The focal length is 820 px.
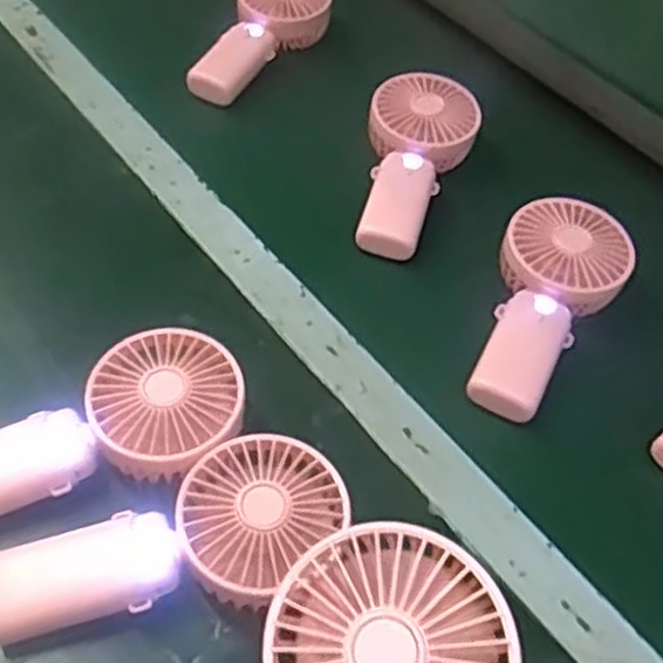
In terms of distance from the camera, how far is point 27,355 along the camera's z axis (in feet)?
1.720

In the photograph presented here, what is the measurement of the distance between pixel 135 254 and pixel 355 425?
0.207 meters

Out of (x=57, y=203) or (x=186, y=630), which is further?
(x=57, y=203)

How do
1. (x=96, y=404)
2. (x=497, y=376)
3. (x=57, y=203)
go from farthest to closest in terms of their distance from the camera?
1. (x=57, y=203)
2. (x=497, y=376)
3. (x=96, y=404)

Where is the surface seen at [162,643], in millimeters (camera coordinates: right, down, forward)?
(-86, 158, 409)

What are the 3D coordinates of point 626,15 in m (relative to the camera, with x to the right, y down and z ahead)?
(0.408, -0.439, 1.165)

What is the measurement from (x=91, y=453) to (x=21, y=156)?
0.942 ft

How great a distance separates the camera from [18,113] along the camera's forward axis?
0.635 meters

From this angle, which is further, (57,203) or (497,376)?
(57,203)

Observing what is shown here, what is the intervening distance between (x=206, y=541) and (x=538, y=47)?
1.881 ft

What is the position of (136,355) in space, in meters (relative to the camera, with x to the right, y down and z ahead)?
(-0.115, 0.014, 0.474)

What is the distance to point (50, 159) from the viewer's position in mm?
616

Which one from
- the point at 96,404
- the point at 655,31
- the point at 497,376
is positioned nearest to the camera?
the point at 96,404

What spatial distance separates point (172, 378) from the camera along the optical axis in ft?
1.492

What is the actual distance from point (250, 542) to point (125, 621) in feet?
0.255

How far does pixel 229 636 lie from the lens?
418 mm

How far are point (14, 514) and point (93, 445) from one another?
0.056 m

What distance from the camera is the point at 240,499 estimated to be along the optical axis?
41.4 centimetres

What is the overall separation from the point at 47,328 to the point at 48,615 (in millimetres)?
212

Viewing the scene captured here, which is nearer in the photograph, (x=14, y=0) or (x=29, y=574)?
(x=29, y=574)

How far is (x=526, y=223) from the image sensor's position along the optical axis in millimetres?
595

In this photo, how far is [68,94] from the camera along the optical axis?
66.7 cm

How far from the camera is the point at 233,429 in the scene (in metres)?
0.445
